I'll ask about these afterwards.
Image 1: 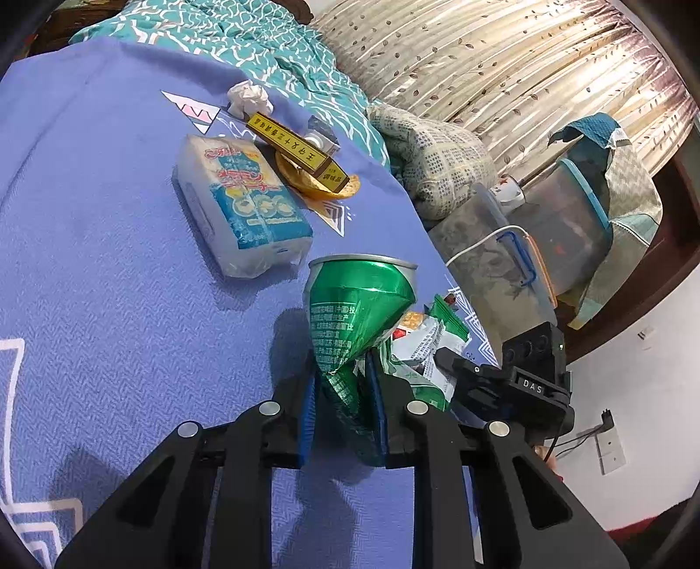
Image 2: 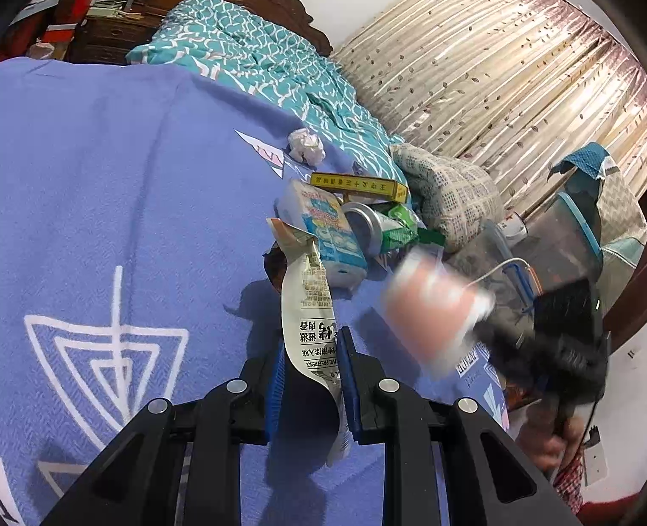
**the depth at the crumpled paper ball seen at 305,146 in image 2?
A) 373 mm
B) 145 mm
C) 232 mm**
A)

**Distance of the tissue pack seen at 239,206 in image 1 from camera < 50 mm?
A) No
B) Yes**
A)

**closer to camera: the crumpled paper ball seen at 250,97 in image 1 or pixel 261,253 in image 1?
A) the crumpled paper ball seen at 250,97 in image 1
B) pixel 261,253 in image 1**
B)

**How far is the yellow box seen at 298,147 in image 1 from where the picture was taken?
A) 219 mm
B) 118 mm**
A)

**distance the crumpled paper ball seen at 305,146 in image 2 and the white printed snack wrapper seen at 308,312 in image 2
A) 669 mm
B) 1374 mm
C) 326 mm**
C)

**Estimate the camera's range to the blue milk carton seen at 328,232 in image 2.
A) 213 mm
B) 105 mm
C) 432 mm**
A)

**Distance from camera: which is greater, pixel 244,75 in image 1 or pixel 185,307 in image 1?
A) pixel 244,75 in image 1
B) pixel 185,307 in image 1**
A)

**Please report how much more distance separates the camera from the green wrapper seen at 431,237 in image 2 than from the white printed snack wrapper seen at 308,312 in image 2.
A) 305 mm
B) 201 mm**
B)

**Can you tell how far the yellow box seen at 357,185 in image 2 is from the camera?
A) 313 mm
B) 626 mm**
A)

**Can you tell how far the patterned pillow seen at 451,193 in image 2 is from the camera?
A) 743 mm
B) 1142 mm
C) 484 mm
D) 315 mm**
A)

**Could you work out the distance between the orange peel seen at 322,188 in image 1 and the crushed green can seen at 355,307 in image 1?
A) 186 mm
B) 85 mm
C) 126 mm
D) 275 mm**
A)

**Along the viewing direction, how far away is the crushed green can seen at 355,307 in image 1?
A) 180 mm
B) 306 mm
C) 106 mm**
C)

